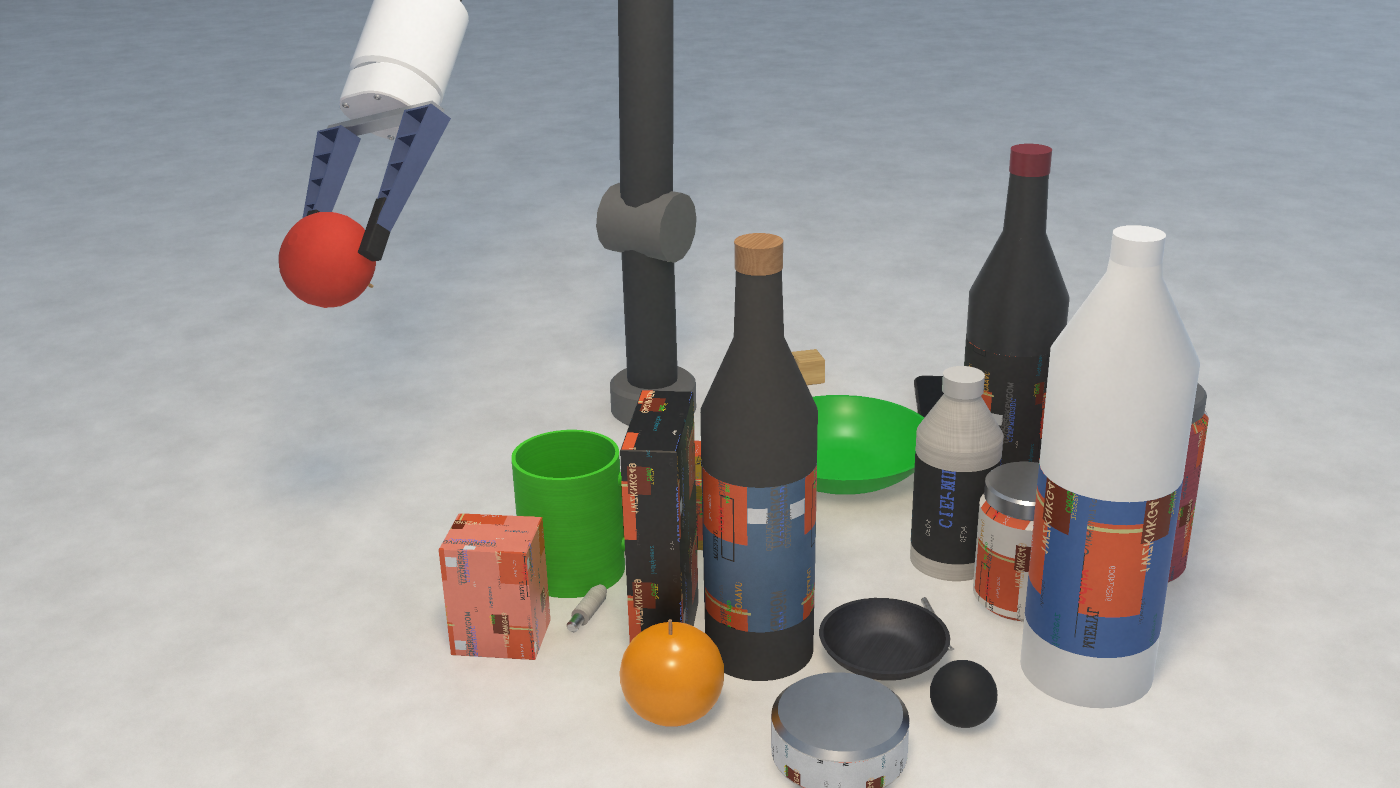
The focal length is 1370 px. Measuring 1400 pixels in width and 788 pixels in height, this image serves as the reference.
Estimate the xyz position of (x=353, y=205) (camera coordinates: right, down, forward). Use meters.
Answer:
(-0.487, -0.265, 1.930)

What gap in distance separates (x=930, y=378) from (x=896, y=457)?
171mm

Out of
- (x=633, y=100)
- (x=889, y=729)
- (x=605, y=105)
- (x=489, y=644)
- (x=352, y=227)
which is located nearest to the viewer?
(x=889, y=729)

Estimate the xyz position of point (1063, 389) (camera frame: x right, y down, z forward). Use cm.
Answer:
(21.9, -0.3, 82.8)

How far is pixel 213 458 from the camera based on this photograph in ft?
4.076

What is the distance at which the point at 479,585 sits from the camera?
935 millimetres

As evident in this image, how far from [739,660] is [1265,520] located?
473mm

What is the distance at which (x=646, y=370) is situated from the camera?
4.158 ft

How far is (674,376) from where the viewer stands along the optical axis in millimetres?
1284

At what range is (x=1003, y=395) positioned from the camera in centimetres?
105.9

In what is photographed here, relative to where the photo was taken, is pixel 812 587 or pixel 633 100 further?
pixel 633 100

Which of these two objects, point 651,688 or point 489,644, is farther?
point 489,644

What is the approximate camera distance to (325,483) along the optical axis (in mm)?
1196

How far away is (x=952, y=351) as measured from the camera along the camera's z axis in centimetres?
142.7

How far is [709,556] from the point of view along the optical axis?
913 mm

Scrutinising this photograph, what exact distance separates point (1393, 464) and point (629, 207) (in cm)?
70.0

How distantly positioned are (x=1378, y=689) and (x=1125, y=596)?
20.2 cm

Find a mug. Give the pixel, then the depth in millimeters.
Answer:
(573, 507), 994 millimeters

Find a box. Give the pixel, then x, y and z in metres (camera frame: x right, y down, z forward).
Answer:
(660,511), at (-0.025, 0.076, 0.883)
